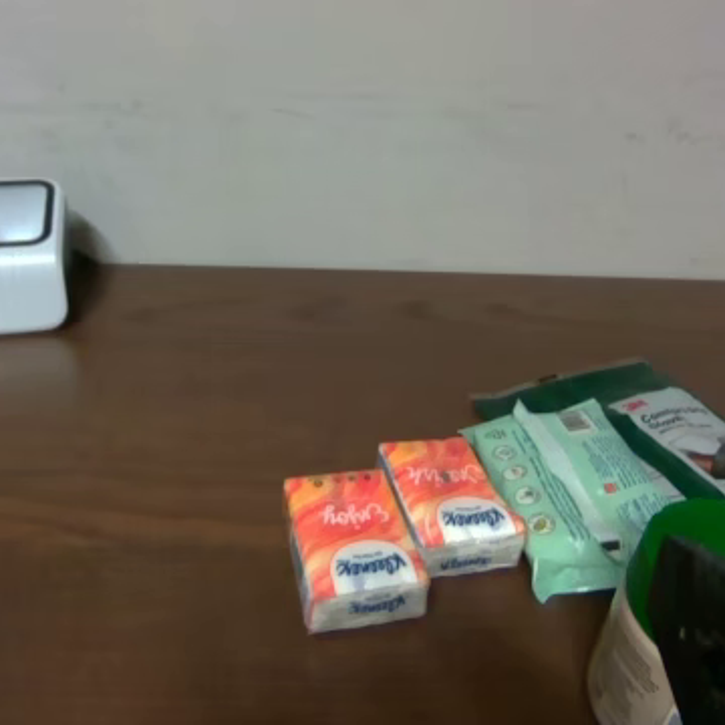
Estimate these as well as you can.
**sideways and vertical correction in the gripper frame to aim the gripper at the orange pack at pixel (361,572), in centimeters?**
Right: 2.2 centimeters, down: 12.6 centimeters

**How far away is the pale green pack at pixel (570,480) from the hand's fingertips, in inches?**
10.8 inches

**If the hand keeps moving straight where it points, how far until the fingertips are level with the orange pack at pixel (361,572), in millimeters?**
142 millimeters

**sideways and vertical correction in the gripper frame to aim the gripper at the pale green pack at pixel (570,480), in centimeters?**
Right: 13.2 centimeters, down: 12.2 centimeters

